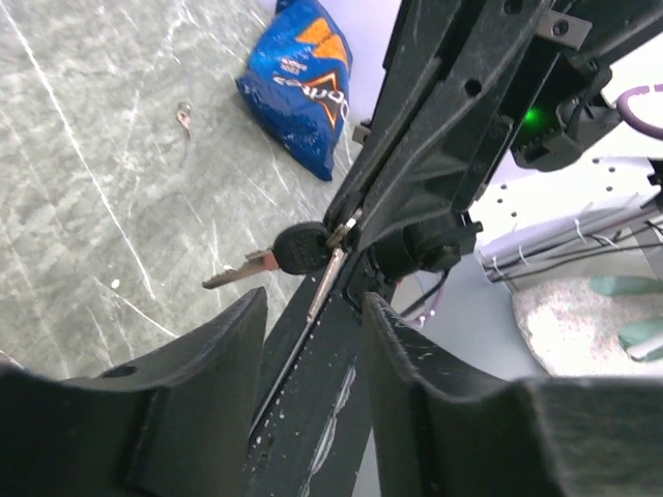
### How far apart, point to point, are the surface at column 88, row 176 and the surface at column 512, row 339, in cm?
74.8 centimetres

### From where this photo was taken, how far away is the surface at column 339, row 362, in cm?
44.7 centimetres

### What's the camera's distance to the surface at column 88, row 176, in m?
0.343 metres

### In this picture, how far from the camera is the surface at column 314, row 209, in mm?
530 millimetres

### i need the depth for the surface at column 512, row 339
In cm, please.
78.2 centimetres

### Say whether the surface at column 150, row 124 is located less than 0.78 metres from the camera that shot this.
yes

